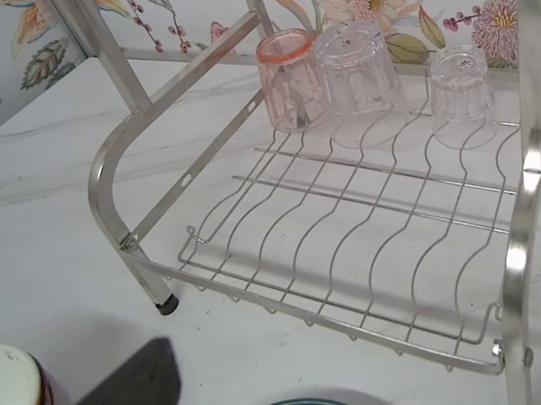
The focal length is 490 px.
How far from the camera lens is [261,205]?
54.3 cm

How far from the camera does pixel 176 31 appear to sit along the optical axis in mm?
852

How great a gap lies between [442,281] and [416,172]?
0.390 ft

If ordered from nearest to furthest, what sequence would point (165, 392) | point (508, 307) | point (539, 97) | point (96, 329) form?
point (165, 392), point (539, 97), point (508, 307), point (96, 329)

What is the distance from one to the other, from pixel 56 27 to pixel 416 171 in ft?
2.340

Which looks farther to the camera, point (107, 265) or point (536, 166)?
point (107, 265)

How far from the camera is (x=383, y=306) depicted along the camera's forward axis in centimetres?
41.3

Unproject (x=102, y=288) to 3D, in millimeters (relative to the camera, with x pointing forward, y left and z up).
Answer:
(550, 143, -67)

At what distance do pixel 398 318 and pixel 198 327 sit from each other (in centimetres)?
17.2

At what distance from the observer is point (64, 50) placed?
95.1 centimetres

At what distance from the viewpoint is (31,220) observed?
66.4 cm

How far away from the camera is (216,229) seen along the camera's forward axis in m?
0.542

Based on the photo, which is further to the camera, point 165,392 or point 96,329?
point 96,329

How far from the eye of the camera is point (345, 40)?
0.432 metres

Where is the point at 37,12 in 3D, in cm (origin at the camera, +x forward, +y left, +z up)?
(90.1, 36.7, 29.9)

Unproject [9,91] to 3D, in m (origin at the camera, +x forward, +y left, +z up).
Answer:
(0.905, 0.391, 0.176)

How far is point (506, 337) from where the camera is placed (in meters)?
0.254

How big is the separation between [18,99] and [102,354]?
563 millimetres

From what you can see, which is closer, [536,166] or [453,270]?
[536,166]

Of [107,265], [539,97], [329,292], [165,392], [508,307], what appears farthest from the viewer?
[107,265]

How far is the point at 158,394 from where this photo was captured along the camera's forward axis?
10.7cm

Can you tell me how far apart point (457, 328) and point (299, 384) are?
0.121 meters

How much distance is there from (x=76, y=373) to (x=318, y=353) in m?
0.204
